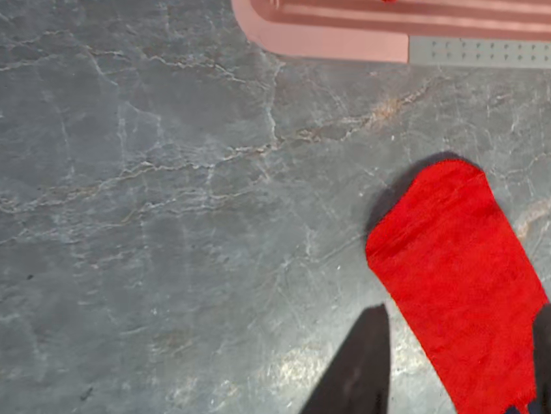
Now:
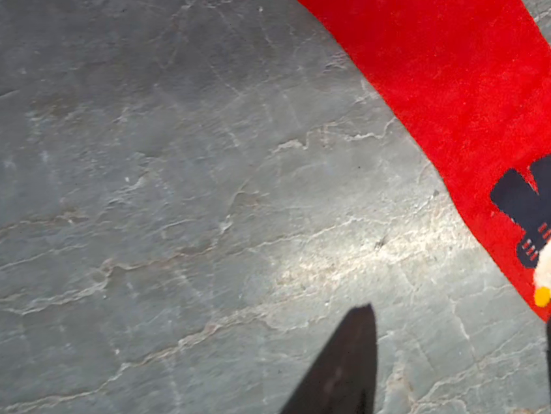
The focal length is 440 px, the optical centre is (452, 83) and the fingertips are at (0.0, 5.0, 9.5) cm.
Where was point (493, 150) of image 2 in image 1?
[500, 390]
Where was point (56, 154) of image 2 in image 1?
[163, 379]
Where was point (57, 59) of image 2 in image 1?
[181, 302]
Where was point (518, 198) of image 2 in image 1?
out of view
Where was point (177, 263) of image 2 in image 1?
out of view
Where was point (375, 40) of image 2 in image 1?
[421, 298]
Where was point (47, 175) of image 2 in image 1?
[152, 397]
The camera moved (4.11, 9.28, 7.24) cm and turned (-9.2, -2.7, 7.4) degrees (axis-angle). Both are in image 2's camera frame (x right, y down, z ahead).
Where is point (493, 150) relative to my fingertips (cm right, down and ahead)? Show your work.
Same point in image 1: (500, 390)
Lens distortion: small, but non-square pixels can throw off triangulation
Depth by eye: about 21.6 cm
Right of the camera: about 2.0 cm
Down from the camera: about 3.1 cm
Offset = (right, down, depth) - fingertips = (2.0, 3.1, 21.6) - (0.0, 5.0, 9.5) = (2.0, -1.9, 12.1) cm
If I closed now, would that point be between the fingertips? no
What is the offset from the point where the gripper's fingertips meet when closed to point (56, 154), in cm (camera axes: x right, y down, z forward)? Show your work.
Same point in image 1: (163, 379)
Lens distortion: small
Corrected for the turn = (163, 379) rotated by (9.2, 2.7, -7.4) degrees = (247, 308)
Shift in x = 247 - 56 = 191 px
Pixels from centre = 247 - 452 = -205 px
Depth = (focal length * move right - pixels from centre * move ahead) / shift = (440 * 4.11 - (-205) * 7.24) / 191 = (1808.4 - (-1484.2)) / 191 = 3292.6 / 191 = 17.2 cm
Right of the camera: about -15.6 cm
Down from the camera: about 2.6 cm
Offset = (right, down, depth) - fingertips = (-15.6, 2.6, 17.2) - (0.0, 5.0, 9.5) = (-15.6, -2.4, 7.7) cm
If I closed now, would that point be between the fingertips? no
